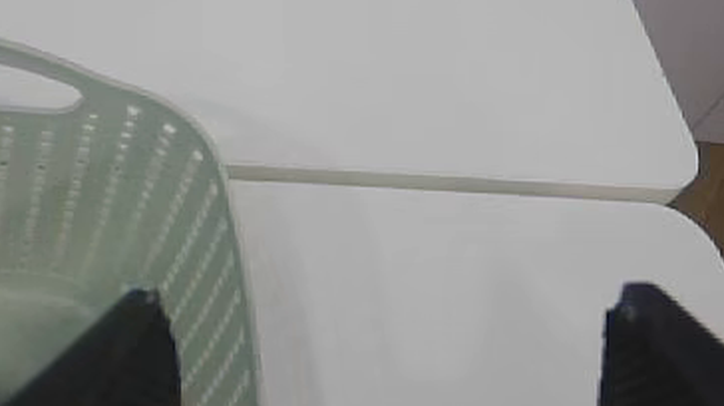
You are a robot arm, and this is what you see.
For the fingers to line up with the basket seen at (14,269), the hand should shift 4.6 inches to the left.
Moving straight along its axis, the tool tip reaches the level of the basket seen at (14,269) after 6.8 inches.
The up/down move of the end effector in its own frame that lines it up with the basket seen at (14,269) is 4.2 inches down.
